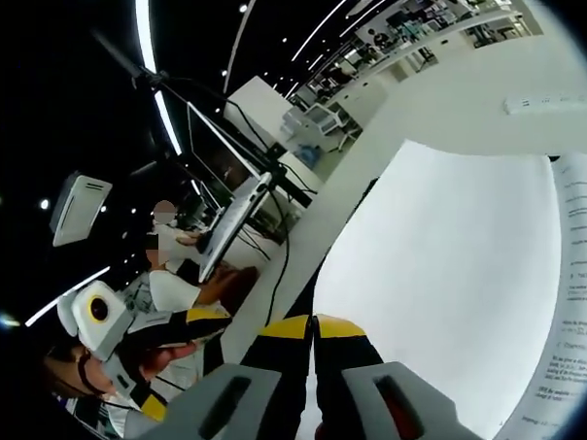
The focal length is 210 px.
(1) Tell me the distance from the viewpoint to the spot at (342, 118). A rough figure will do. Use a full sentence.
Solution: From the viewpoint of this photo, the spot at (342, 118) is 2.7 m away.
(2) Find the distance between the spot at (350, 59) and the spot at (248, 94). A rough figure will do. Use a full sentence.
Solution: A straight line from the spot at (350, 59) to the spot at (248, 94) would be 2.6 m long.
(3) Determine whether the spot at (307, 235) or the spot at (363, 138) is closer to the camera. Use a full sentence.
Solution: Of the spot at (307, 235) and the spot at (363, 138), the one in front from the camera's view is the spot at (307, 235).
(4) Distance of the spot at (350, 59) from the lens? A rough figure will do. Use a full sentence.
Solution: The z-distance from the camera to the spot at (350, 59) is 3.7 m.
